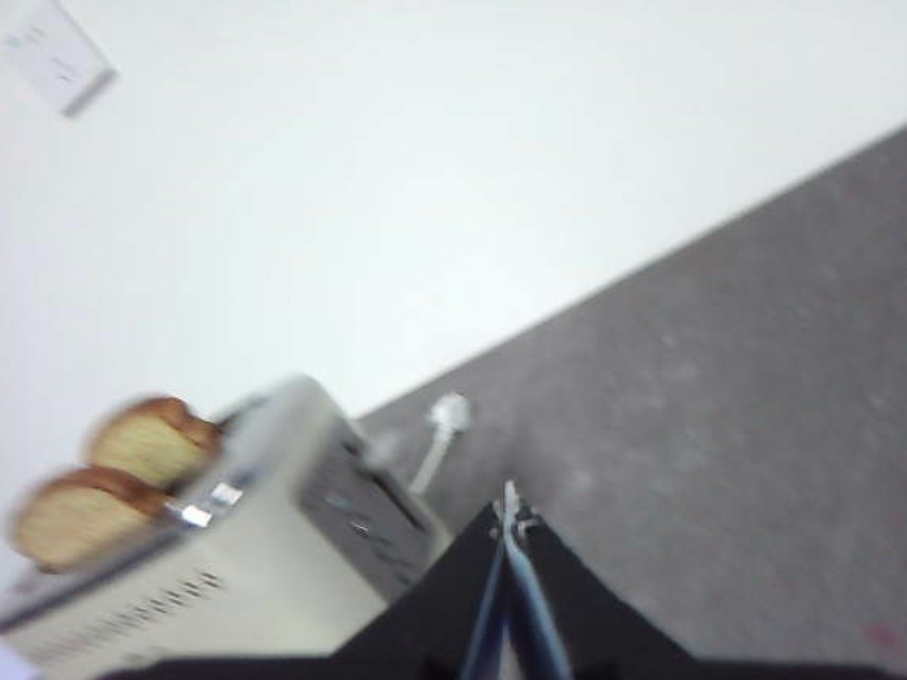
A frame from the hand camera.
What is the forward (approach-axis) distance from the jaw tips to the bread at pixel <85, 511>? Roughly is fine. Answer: ~24 cm
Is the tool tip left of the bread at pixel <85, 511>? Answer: no
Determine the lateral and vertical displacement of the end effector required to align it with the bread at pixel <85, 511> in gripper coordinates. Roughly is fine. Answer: left by 24 cm, down by 15 cm
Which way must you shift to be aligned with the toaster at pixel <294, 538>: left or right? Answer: left
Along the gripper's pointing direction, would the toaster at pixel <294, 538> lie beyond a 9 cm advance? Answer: yes
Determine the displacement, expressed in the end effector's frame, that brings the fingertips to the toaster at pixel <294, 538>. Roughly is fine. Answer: left by 12 cm, down by 15 cm, forward by 22 cm
